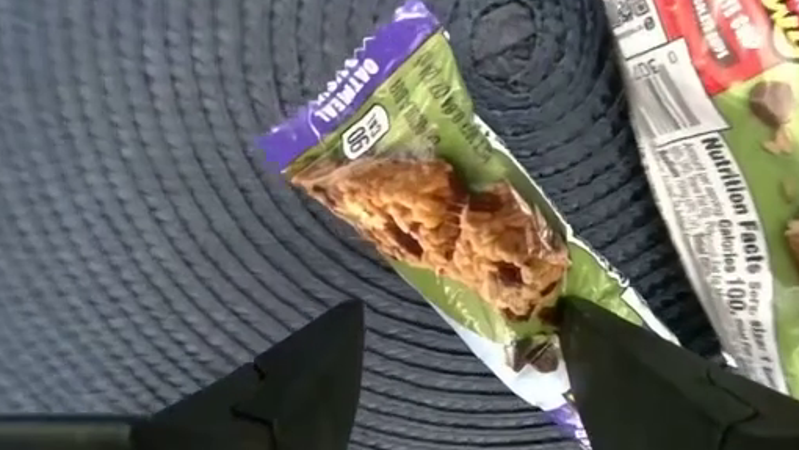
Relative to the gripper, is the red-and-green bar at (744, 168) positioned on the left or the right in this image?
right

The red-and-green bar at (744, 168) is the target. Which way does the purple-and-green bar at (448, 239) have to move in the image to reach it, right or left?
right

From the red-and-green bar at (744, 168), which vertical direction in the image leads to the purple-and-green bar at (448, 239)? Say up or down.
down

